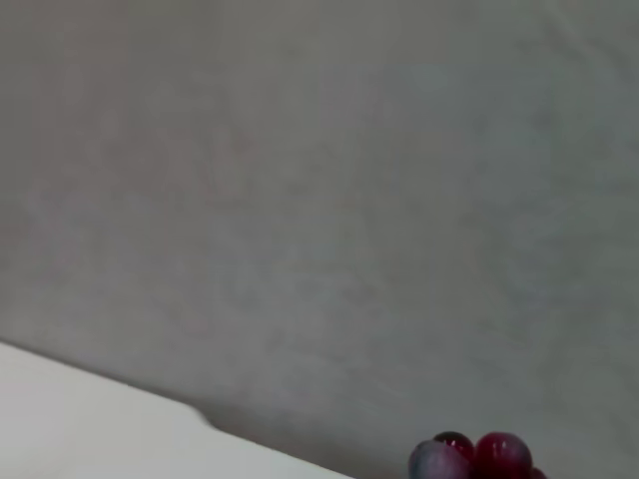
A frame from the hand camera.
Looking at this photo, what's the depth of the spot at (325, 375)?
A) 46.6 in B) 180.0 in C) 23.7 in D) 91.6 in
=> C)
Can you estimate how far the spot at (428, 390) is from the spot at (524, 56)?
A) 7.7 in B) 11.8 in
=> B)
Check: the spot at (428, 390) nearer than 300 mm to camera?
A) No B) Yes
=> A)
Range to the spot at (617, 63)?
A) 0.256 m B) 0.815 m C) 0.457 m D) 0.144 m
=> C)
